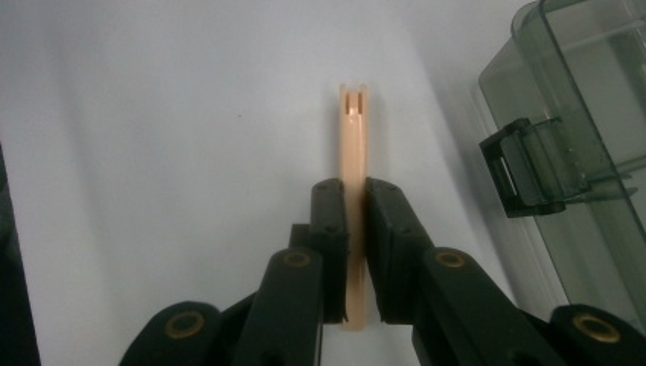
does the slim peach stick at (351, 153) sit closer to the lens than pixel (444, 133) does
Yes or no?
yes
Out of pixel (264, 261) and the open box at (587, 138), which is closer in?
Pretty sure it's the open box at (587, 138).
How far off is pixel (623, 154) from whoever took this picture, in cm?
Maybe 11.5 cm.
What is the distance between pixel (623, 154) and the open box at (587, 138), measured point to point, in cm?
About 5.7 cm.
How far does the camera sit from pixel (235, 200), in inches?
Approximately 4.8 in.
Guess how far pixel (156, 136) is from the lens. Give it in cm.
It's roughly 12.7 cm from the lens.
